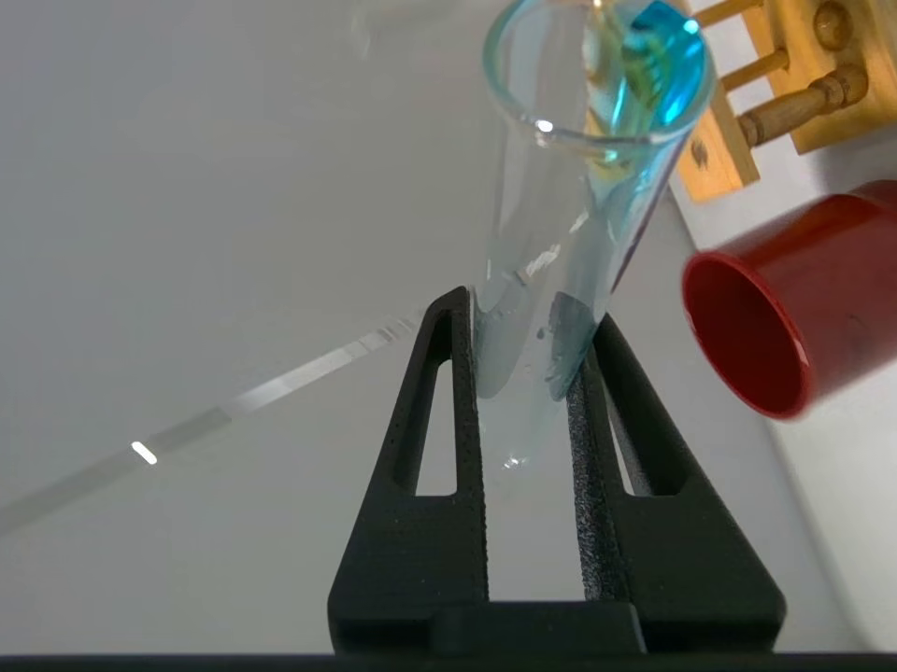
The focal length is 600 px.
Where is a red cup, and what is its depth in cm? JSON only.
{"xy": [825, 288], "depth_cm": 22.8}
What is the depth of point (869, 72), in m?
0.233
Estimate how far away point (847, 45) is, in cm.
23.7
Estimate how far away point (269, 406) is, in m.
0.434
